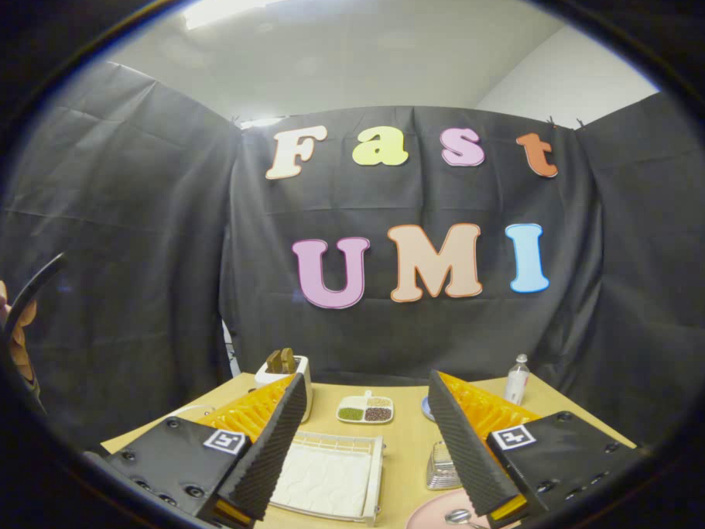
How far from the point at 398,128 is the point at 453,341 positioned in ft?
3.474

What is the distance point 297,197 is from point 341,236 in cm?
28.2

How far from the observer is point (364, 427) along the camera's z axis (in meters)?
0.534

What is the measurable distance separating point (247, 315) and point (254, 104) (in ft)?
6.621

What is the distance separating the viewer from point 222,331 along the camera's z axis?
3.332 ft

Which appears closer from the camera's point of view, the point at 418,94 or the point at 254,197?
the point at 254,197

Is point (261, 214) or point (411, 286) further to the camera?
point (261, 214)

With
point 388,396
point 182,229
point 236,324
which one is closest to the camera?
point 388,396

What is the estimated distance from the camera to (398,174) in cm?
94.8

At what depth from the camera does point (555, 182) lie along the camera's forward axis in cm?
81.6

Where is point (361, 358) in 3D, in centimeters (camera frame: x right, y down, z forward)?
(3.2, 41.3, 91.7)

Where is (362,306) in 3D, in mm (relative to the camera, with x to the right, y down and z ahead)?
(36, 178, 929)

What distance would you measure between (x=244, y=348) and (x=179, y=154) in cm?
103.4

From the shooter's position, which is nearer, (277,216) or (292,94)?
(277,216)

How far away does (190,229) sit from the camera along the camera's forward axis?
0.906m

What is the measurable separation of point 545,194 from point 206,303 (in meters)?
1.563

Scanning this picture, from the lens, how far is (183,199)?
2.817ft

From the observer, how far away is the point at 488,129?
902 millimetres

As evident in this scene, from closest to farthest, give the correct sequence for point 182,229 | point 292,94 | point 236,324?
point 182,229 < point 236,324 < point 292,94

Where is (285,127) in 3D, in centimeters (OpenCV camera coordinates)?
(-34.9, -80.1, 108.2)

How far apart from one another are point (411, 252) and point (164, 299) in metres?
0.970

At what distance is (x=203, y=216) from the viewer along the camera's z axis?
3.174 ft

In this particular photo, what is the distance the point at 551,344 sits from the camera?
746 mm
